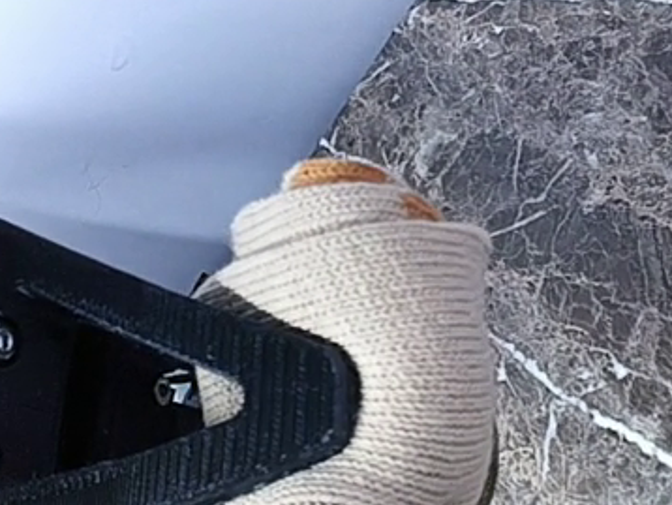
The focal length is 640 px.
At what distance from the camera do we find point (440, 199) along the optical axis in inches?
16.71

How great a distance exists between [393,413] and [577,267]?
0.270 metres

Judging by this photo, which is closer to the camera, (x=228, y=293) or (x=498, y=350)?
(x=228, y=293)

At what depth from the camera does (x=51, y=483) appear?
0.282 feet

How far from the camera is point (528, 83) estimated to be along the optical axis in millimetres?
397

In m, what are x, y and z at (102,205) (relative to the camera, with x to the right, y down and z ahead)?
(-0.224, -0.043, 0.589)

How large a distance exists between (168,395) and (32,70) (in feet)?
1.557

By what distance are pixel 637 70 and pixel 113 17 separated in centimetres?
41.5

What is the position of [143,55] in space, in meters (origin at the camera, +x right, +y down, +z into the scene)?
(-0.170, -0.172, 0.531)

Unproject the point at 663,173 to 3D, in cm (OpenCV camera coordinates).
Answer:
(16.7, -3.9, 29.8)

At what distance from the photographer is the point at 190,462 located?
3.35 inches

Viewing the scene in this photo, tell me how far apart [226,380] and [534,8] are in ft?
1.333

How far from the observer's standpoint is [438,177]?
43.5 centimetres

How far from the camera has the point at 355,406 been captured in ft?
0.276

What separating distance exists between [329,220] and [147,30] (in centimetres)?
49.4

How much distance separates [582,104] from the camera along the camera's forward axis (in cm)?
35.6

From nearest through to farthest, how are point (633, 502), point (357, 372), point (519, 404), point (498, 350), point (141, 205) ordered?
point (357, 372) < point (633, 502) < point (519, 404) < point (498, 350) < point (141, 205)

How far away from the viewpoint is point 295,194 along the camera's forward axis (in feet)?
0.323

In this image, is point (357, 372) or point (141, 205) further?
point (141, 205)

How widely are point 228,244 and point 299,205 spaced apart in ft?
1.872

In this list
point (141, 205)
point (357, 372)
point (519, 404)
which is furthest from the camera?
point (141, 205)

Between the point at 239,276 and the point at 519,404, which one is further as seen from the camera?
the point at 519,404

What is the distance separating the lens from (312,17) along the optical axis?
0.566 m
